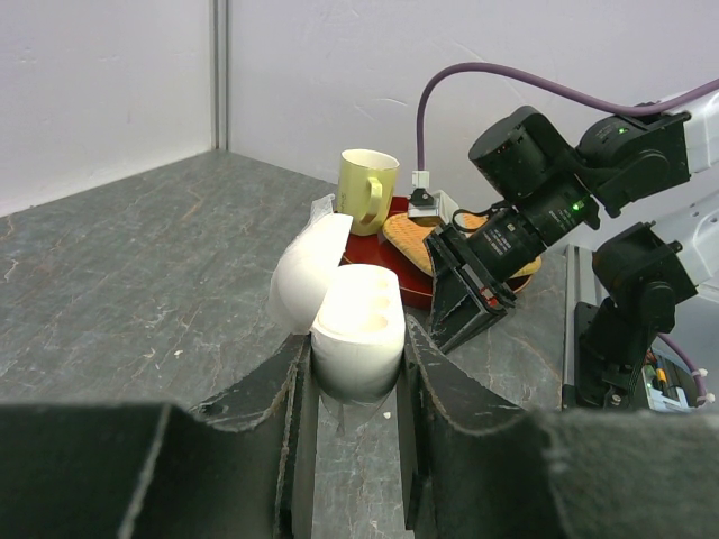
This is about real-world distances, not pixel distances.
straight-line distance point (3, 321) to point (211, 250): 227 millimeters
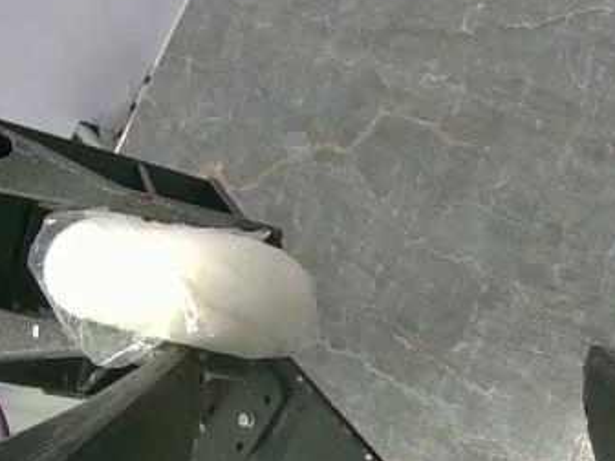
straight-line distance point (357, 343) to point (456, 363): 75 millimeters
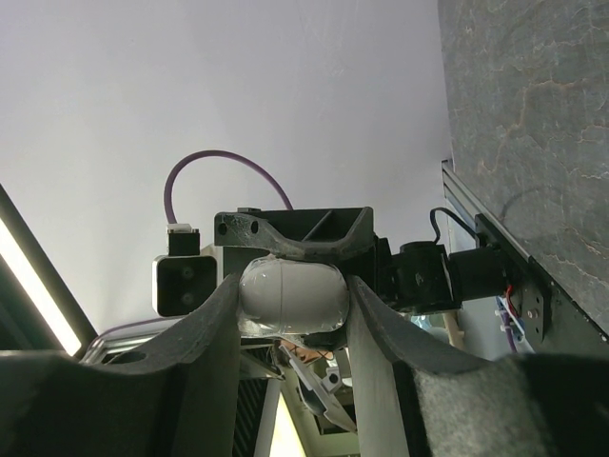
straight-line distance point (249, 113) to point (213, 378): 681 millimeters
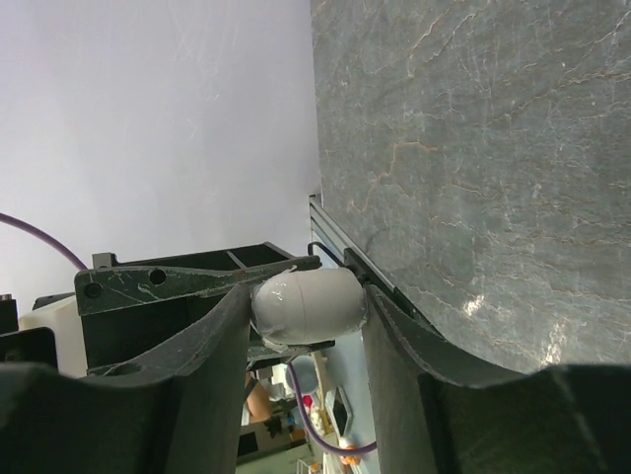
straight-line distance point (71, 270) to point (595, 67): 793 millimeters
